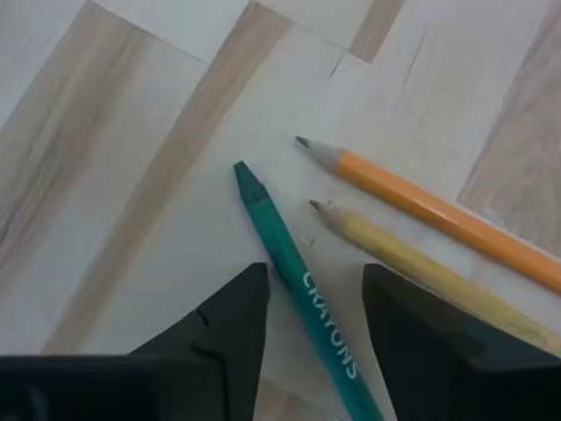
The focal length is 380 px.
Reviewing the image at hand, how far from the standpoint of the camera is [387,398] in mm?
110

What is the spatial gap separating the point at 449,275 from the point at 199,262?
0.075m

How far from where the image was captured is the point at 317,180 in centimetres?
11.6

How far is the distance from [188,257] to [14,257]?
0.050 meters

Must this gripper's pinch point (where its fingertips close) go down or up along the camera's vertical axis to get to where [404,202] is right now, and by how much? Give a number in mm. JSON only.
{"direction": "up", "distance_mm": 22}

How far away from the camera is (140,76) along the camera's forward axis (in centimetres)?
11.6

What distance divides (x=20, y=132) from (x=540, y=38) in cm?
16.9

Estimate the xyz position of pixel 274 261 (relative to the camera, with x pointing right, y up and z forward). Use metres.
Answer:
(-0.002, -0.015, 0.110)

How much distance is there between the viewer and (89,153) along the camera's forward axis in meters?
0.112

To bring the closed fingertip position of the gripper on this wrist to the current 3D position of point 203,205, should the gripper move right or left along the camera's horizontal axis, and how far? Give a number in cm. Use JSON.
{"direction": "left", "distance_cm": 3.3}

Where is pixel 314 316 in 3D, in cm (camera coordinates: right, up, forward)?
(1.0, -3.0, 10.7)

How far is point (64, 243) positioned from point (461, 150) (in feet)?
0.407

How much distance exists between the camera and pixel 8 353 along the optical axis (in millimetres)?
105

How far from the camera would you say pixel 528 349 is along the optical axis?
2.39 inches

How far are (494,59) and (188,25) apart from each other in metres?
0.100

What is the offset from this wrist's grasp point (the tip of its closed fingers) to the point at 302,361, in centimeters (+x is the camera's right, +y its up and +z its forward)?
(-0.4, -2.5, 0.0)

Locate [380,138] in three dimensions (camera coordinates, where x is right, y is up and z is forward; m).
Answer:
(0.031, 0.022, 0.119)

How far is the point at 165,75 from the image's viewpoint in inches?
4.59

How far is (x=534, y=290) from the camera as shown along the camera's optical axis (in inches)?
4.57

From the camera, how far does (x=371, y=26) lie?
4.84 inches

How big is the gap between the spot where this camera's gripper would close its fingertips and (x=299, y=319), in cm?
1.3

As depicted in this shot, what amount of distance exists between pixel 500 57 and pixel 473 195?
0.048m
